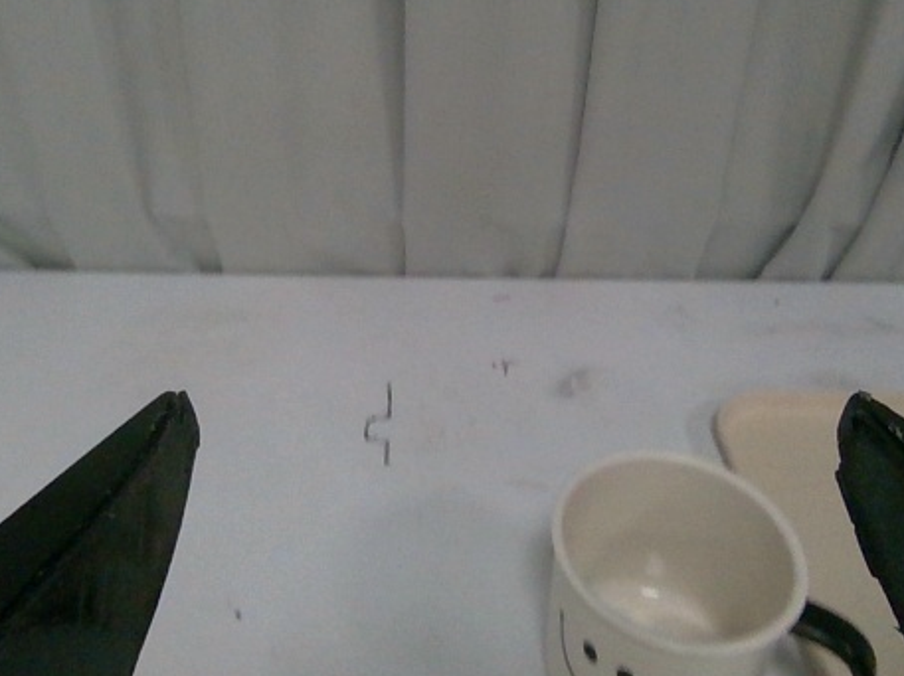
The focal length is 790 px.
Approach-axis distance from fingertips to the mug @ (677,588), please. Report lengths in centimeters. 15.9 cm
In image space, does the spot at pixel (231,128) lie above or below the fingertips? above
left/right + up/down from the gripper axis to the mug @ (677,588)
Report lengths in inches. 4.3 in to the right; 10.3 in down
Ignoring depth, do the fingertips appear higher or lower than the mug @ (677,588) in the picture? higher
